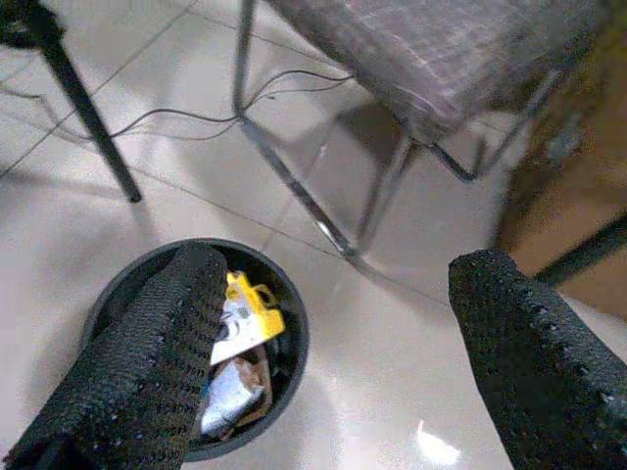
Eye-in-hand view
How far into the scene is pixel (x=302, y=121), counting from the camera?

92.9cm

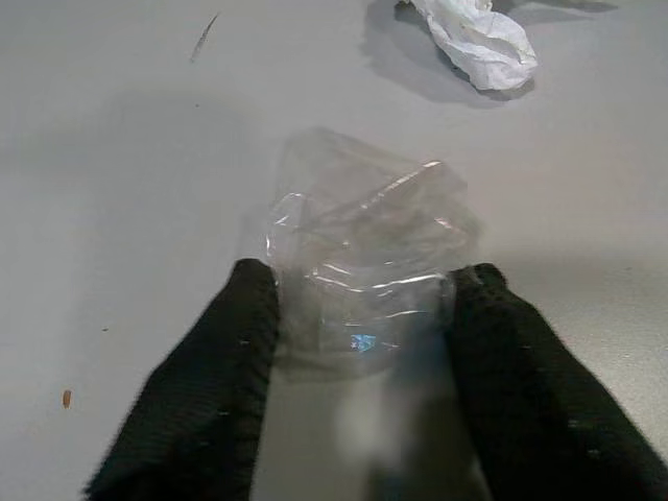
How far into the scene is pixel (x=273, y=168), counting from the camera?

12.4cm

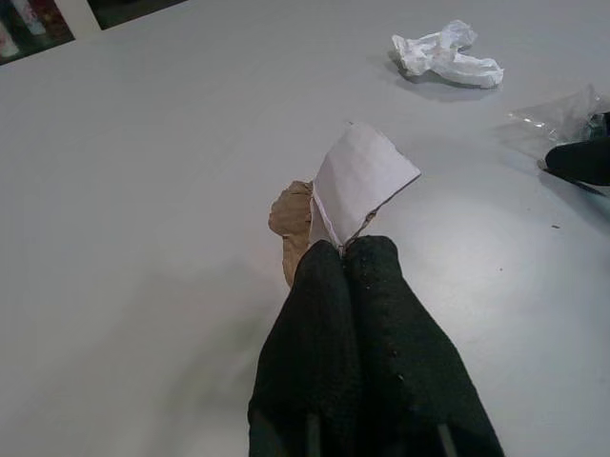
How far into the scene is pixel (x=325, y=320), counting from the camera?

6.4cm

